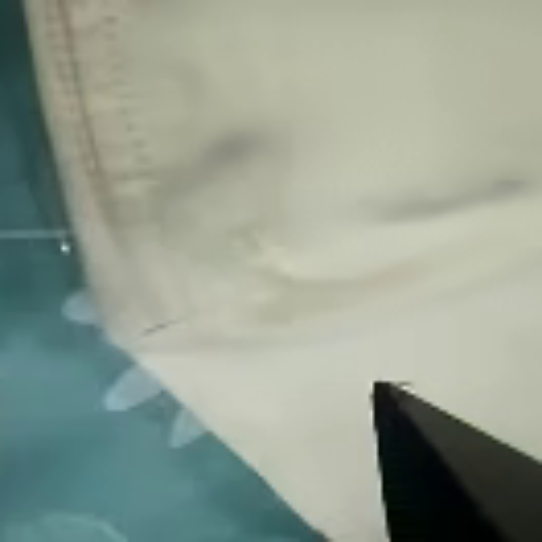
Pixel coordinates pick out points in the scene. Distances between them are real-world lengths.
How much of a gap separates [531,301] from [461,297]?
0.03 metres

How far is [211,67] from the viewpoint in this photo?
0.538 ft

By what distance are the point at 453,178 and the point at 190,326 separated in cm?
6.3

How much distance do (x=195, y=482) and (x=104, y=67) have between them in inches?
4.55

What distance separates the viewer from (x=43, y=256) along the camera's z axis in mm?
172

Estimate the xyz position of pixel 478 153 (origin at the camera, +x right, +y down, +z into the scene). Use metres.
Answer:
(0.043, -0.024, 0.209)

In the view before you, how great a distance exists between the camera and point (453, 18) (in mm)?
183

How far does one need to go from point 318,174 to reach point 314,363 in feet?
0.18

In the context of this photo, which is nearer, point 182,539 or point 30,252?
point 30,252

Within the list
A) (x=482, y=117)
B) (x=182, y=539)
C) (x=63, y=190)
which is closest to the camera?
(x=63, y=190)

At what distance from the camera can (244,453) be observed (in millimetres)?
237

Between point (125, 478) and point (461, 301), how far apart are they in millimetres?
90

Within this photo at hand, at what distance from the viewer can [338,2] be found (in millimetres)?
168

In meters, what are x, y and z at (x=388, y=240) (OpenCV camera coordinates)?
(0.025, -0.007, 0.212)

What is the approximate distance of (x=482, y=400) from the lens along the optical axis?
27.2 cm

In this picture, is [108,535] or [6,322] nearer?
[6,322]

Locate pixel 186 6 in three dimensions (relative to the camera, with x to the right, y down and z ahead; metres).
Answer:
(-0.013, -0.042, 0.155)

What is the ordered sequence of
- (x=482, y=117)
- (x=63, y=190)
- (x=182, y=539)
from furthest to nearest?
(x=182, y=539)
(x=482, y=117)
(x=63, y=190)

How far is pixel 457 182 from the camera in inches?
8.31

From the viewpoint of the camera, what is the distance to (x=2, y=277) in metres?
0.17

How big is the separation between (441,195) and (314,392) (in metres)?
0.06

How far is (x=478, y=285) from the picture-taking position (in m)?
0.24
